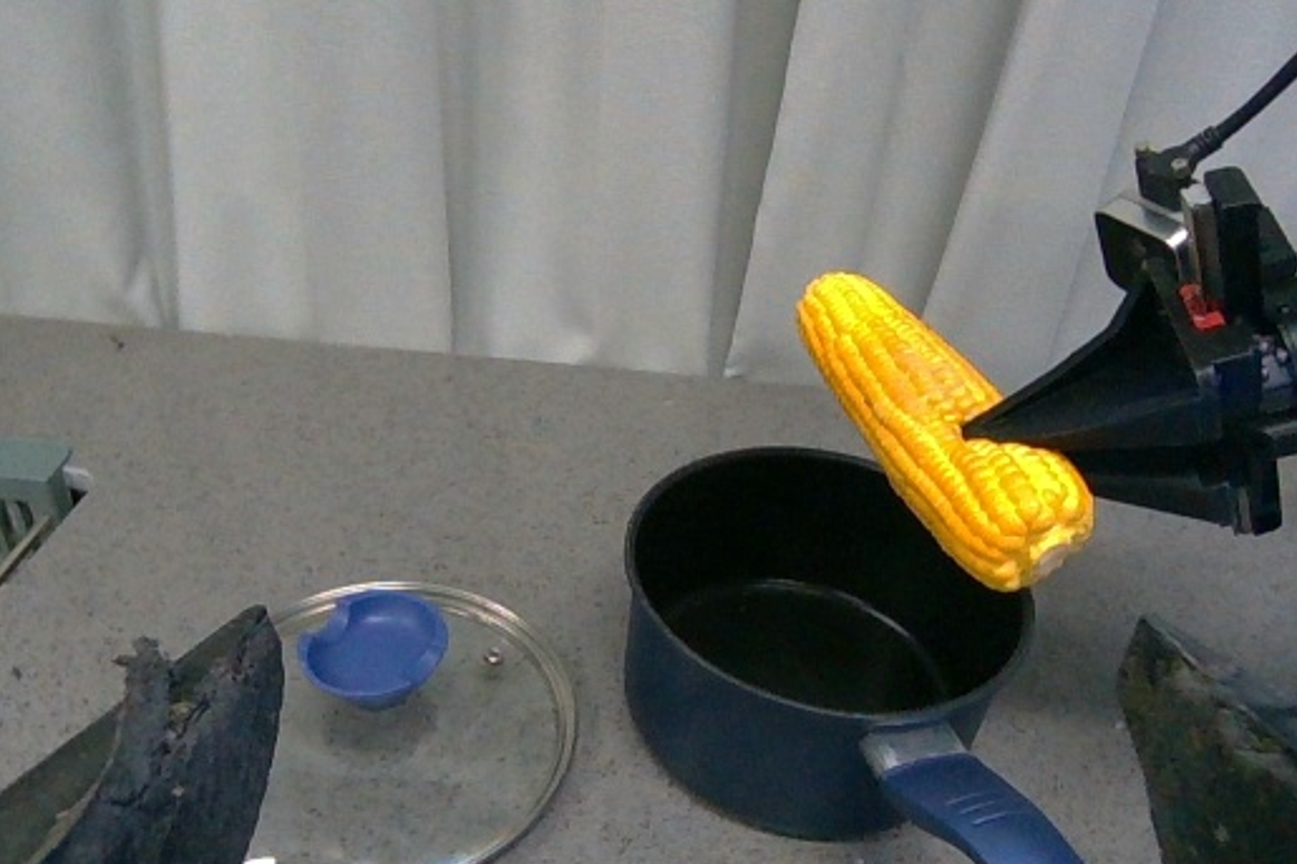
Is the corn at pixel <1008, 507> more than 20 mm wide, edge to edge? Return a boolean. True
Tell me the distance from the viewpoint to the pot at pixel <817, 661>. 486 mm.
